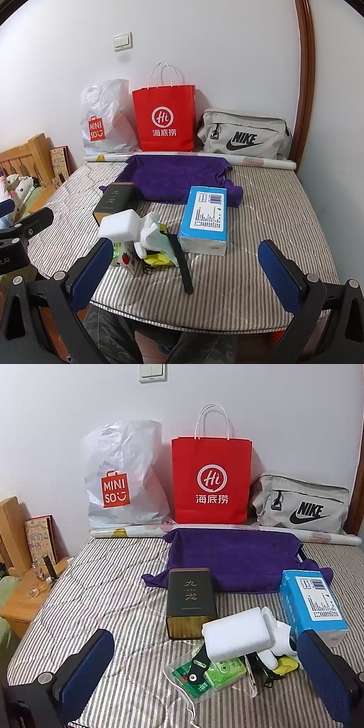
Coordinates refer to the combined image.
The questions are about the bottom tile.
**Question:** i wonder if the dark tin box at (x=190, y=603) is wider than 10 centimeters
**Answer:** no

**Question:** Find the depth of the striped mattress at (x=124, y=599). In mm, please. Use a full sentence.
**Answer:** The z-distance from the camera to the striped mattress at (x=124, y=599) is 428 millimeters.

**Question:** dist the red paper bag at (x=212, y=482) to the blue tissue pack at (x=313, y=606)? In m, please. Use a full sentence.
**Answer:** The actual distance between the red paper bag at (x=212, y=482) and the blue tissue pack at (x=313, y=606) is close to 0.44 meters.

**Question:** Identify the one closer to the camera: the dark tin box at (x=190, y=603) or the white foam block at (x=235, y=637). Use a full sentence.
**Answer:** When the dark tin box at (x=190, y=603) and the white foam block at (x=235, y=637) are compared by distance to the camera, the closer is the white foam block.

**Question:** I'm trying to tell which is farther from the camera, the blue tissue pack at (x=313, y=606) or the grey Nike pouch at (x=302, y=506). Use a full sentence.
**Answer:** Of the blue tissue pack at (x=313, y=606) and the grey Nike pouch at (x=302, y=506), the more remote from the camera is the grey Nike pouch.

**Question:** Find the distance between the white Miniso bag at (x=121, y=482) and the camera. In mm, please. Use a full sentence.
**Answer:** The camera sees the white Miniso bag at (x=121, y=482) at a depth of 531 millimeters.

